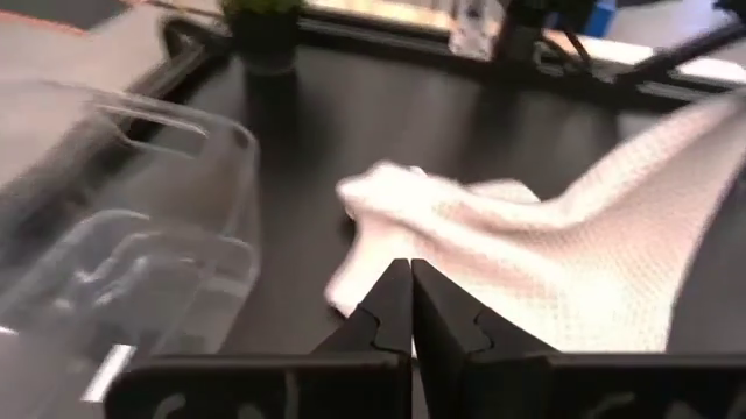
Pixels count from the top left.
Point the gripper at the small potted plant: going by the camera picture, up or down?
up
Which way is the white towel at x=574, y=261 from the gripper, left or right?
right
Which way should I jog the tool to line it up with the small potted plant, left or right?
left
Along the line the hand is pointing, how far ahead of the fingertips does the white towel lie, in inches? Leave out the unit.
6.9
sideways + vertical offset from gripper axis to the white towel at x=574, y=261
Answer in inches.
5.9 right, 3.3 down
